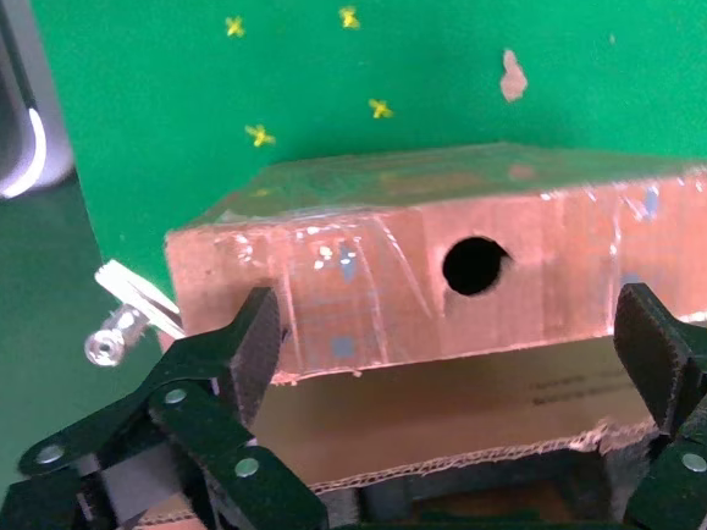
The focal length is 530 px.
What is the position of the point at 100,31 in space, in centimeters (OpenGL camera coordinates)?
(-15.4, 14.4, -34.8)

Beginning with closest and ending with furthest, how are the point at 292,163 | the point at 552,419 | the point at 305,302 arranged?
the point at 305,302 → the point at 552,419 → the point at 292,163

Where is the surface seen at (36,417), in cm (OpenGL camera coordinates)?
(-24.6, -11.9, -44.4)

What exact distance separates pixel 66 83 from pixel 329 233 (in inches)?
11.19

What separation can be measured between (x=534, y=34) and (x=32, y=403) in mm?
462

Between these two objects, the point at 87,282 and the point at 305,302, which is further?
the point at 87,282

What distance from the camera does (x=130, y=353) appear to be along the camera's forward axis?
424mm

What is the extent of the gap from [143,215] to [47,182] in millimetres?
76

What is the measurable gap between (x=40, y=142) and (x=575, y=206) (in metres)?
0.36

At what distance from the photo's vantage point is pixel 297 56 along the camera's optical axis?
353mm

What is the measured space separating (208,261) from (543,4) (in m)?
0.30

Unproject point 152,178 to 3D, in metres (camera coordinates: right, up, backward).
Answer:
(-0.131, 0.057, -0.368)

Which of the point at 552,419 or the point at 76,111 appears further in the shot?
the point at 76,111

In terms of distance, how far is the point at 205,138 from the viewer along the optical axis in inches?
14.31

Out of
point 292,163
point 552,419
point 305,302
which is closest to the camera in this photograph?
point 305,302

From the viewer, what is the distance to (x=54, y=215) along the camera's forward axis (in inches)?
15.74

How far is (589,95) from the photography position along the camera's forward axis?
354 mm

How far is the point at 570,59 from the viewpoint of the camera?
348 millimetres

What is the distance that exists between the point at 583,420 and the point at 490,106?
22.2 centimetres

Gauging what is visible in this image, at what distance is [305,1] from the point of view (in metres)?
0.34

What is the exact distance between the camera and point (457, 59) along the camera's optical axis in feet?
1.15

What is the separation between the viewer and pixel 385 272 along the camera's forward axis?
0.15m
